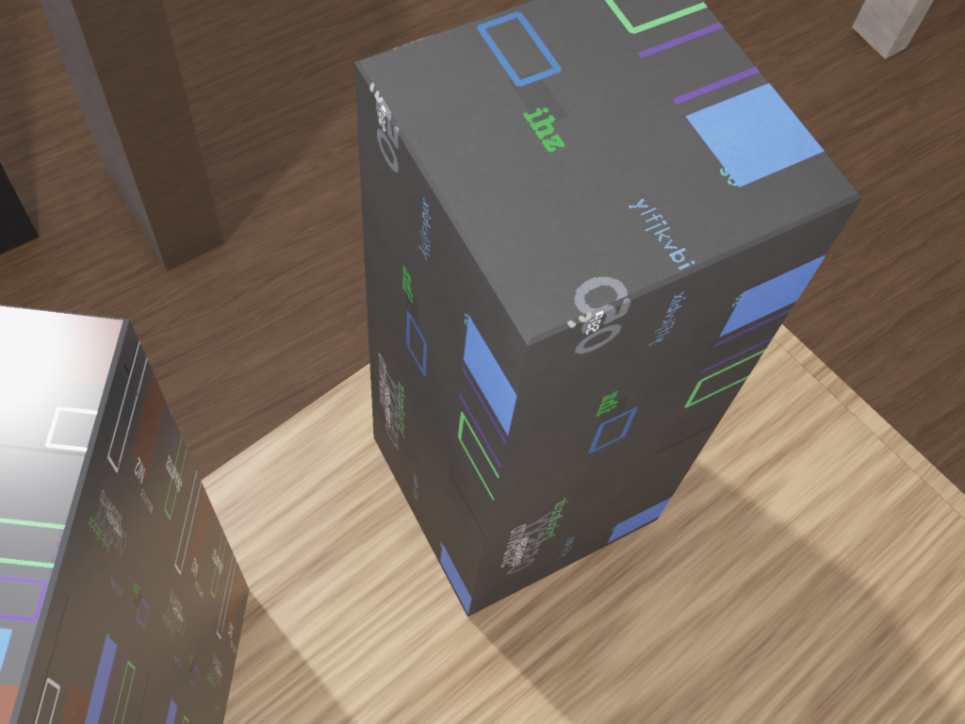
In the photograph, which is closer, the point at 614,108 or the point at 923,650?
the point at 614,108

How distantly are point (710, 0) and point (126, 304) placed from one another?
52.52 inches

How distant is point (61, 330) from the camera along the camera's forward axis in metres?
0.192

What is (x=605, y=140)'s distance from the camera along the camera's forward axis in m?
0.208

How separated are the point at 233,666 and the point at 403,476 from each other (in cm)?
7.9

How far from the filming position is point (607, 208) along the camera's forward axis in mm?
201

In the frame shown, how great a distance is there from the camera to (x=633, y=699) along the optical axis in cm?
34.4

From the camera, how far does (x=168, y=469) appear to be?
0.233 metres

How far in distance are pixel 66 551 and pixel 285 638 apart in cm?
17.9

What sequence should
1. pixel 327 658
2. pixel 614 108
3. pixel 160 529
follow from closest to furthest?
pixel 614 108 < pixel 160 529 < pixel 327 658

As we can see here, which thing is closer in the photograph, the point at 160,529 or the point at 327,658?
the point at 160,529

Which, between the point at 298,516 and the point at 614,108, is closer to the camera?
the point at 614,108

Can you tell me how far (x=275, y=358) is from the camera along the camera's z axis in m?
1.817

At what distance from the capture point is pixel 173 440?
23.5cm

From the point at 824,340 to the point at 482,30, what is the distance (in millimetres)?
1791

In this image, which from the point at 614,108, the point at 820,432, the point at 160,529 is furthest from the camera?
the point at 820,432

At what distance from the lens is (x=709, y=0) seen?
2.269m

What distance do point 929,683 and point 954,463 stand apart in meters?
1.597

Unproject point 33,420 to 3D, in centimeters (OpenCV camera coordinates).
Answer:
(-7.6, 1.0, 18.4)

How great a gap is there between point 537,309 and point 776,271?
0.189 ft

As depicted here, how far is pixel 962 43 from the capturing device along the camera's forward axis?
2.262m

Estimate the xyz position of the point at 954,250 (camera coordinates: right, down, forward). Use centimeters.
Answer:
(87.5, -20.7, 201.6)

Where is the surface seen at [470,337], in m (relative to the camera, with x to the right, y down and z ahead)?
(-0.002, -0.005, 0.217)
